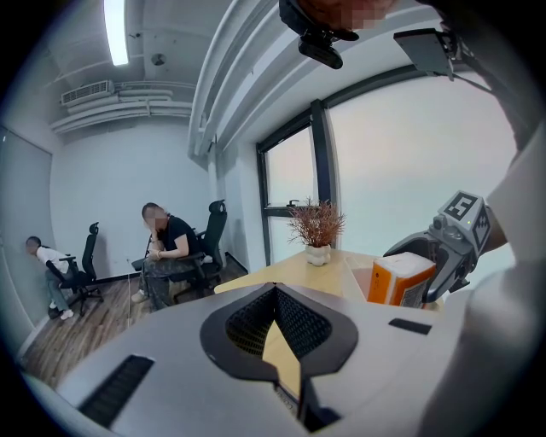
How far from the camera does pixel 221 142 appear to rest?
1.697 m

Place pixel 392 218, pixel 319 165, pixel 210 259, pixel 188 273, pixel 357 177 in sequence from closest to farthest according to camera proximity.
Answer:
pixel 392 218, pixel 357 177, pixel 319 165, pixel 188 273, pixel 210 259

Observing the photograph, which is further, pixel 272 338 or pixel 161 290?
pixel 161 290

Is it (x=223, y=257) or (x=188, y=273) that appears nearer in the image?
(x=188, y=273)

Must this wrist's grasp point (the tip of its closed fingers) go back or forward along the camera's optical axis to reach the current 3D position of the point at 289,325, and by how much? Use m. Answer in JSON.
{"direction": "back", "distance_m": 0.028}

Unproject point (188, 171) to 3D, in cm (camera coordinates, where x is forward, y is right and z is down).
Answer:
(196.3, -148.3, -87.8)

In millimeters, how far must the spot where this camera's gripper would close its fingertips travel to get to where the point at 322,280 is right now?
379

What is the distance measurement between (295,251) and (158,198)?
7.470 feet

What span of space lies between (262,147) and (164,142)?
5.888ft

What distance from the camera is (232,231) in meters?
2.039

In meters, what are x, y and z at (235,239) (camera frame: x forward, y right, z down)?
(2.011, -0.609, 0.301)

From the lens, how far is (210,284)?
148.6 centimetres

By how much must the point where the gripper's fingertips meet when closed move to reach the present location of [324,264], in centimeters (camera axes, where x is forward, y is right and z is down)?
(40.8, 21.4, 13.4)

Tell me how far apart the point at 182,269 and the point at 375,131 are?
1860mm

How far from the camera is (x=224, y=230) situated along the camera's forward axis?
2433 millimetres

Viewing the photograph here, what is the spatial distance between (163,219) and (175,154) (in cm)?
162.7

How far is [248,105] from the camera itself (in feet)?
3.371

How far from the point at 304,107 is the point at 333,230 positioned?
42.18 inches

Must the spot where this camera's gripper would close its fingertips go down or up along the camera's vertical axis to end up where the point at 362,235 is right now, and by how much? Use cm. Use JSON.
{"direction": "down", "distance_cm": 5.7}

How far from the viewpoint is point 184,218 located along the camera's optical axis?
1.993 meters

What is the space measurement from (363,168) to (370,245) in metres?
0.535

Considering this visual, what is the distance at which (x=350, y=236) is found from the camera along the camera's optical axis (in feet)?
2.931

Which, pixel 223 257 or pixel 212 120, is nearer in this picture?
pixel 212 120

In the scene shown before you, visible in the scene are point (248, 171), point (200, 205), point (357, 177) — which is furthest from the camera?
point (200, 205)

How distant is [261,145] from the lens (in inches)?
57.85

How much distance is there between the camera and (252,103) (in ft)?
3.305

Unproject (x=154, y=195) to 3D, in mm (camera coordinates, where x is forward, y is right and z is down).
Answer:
(1655, -1933, -422)
